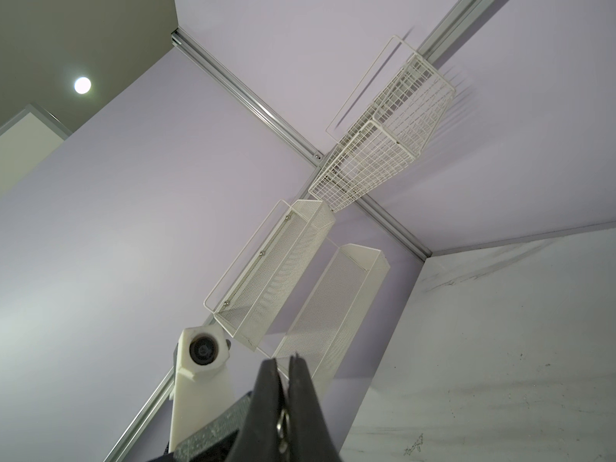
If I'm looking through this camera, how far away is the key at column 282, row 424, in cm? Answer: 7.2 centimeters
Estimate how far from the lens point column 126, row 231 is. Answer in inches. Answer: 22.5 inches
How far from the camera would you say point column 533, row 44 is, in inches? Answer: 14.1 inches
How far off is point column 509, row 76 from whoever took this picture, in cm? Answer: 39.9 centimeters
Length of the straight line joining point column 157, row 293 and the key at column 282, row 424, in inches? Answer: 24.0 inches
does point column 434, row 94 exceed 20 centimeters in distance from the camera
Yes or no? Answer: yes
